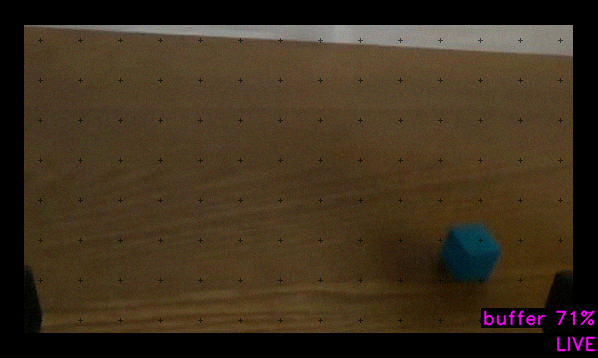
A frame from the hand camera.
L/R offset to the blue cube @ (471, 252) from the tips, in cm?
11.0 right
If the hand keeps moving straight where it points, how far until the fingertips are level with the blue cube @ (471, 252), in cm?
20.5
